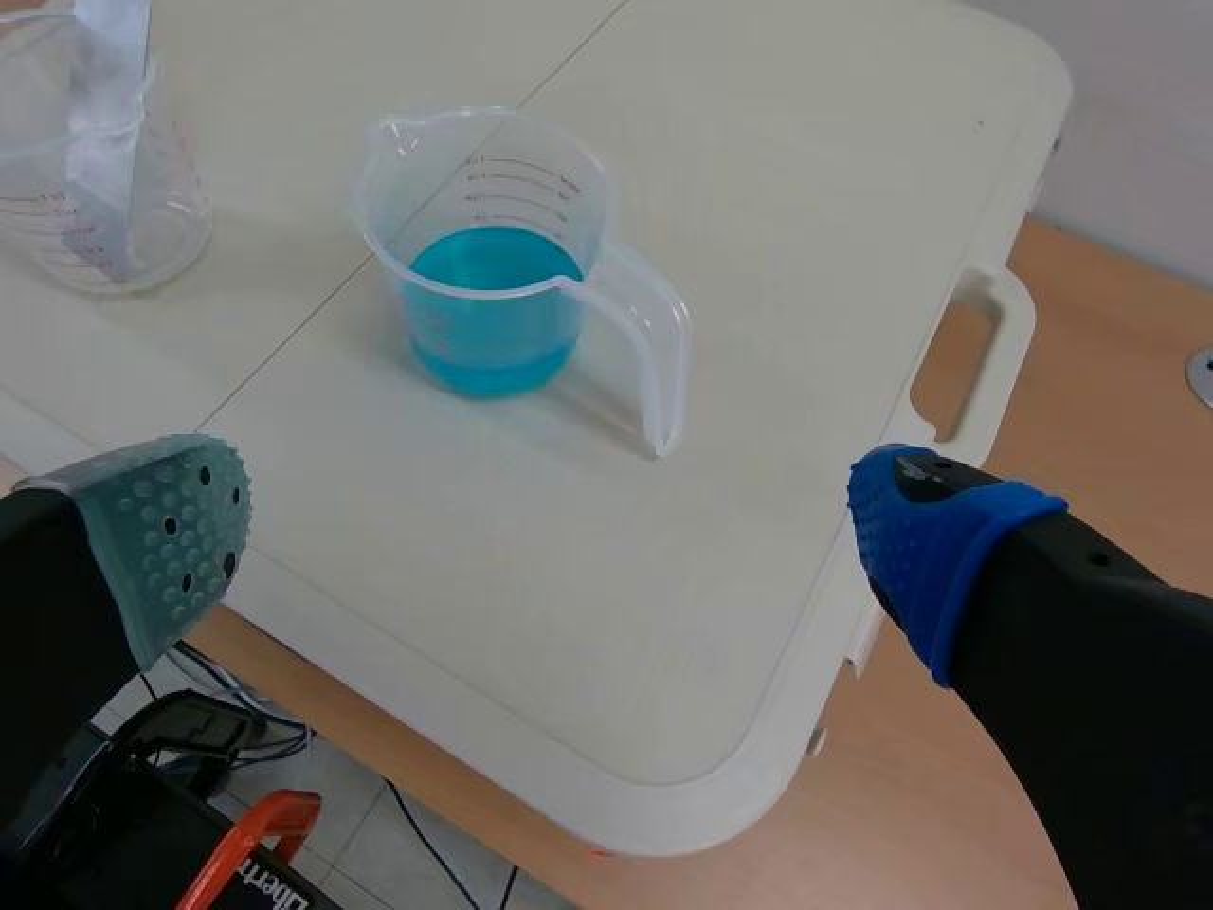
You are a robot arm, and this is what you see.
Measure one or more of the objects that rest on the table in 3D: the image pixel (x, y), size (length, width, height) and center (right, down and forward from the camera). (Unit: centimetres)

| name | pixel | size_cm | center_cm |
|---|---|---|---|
| clear plastic measuring cup | [491, 226] | [13.3, 8.7, 8.1] | [-3.5, -5.9, 29.5] |

